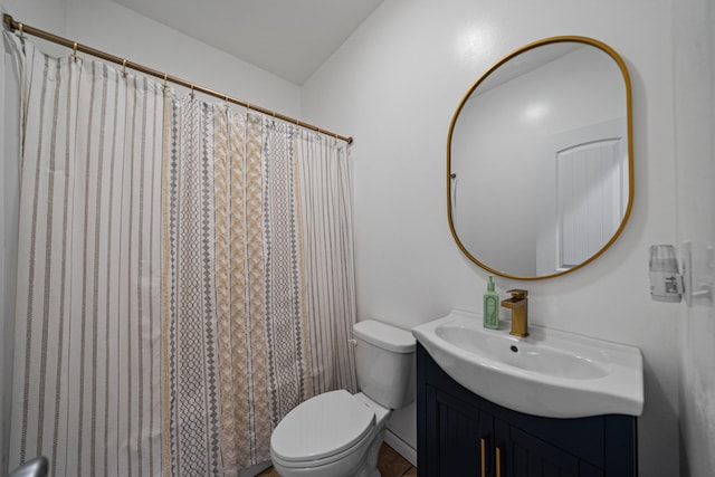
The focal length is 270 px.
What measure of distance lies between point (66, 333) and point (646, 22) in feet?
6.99

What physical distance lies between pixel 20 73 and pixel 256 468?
197 centimetres

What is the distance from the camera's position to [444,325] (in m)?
1.08

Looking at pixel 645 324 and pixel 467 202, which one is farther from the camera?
pixel 467 202

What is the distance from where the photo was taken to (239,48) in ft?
6.12

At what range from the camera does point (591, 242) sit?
0.88 metres

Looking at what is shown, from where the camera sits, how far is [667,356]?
0.75m

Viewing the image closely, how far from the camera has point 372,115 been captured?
1.64 meters

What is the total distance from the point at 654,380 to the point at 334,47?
2.31 m

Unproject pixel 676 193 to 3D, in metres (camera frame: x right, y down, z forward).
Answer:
(0.86, -0.12, 0.72)

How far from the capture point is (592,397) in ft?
1.97

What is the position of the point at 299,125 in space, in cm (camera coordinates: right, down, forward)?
(-35, -68, 162)

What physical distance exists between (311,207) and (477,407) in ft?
4.16

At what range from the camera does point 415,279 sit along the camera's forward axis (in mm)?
1411

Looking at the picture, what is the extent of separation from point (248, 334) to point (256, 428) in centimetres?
49

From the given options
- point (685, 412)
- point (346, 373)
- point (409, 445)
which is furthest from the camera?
point (346, 373)

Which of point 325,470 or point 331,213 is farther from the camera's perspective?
point 331,213

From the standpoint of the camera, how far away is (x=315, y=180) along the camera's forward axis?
1671mm

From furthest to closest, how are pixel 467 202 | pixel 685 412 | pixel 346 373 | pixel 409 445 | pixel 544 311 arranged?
pixel 346 373 > pixel 409 445 > pixel 467 202 > pixel 544 311 > pixel 685 412

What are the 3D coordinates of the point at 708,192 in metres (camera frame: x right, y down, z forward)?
(0.49, -0.06, 0.37)

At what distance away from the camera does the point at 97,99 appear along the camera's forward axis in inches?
40.6

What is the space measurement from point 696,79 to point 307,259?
1.50 metres
